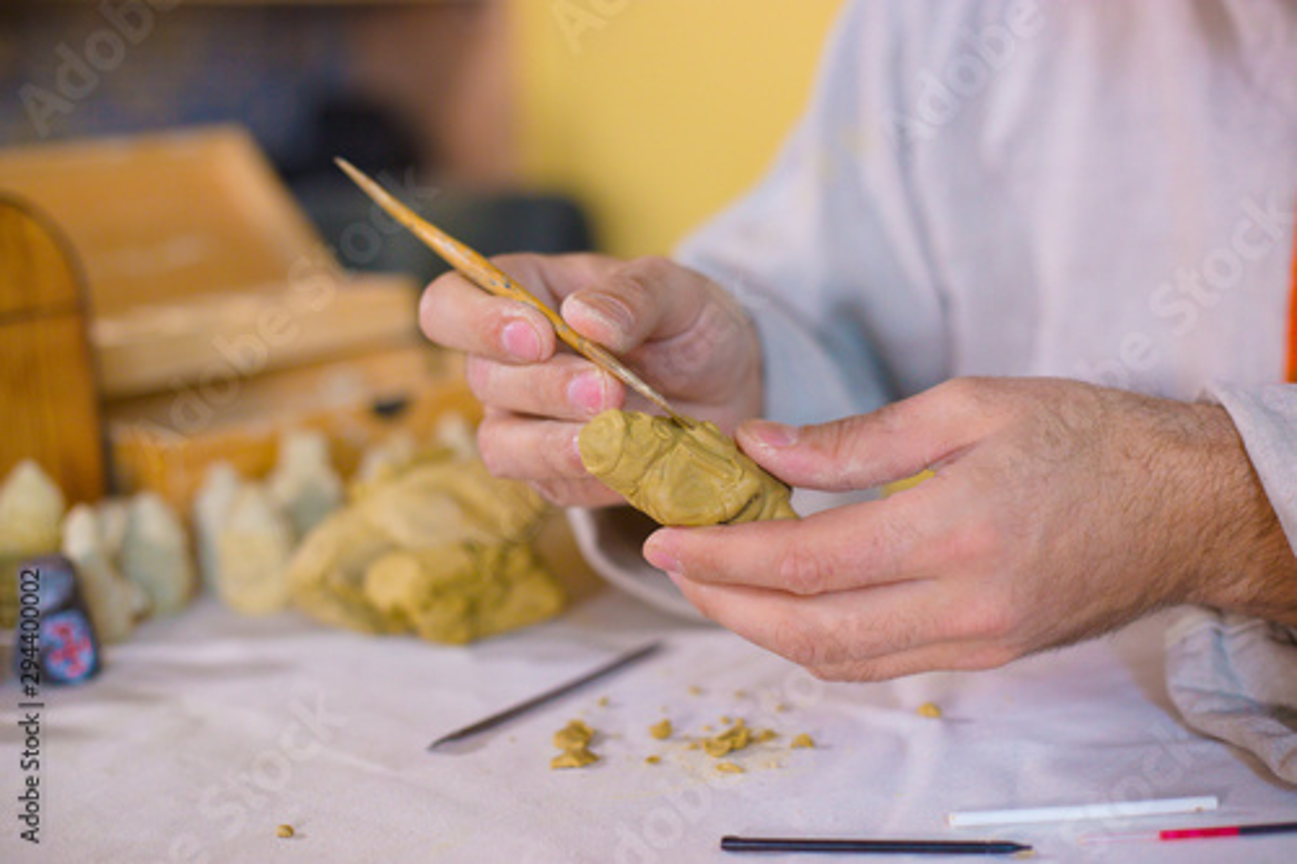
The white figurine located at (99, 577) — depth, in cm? The white figurine located at (99, 577) sits about 101.5 centimeters away.
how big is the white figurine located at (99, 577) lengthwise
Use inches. close to 3.2 inches
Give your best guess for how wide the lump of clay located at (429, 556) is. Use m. It's about 0.146 meters across.
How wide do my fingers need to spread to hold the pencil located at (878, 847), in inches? Somewhere near 0.2 inches.
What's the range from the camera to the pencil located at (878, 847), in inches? Estimated at 30.9 inches.
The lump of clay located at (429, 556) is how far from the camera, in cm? 103.1 centimeters, roughly.
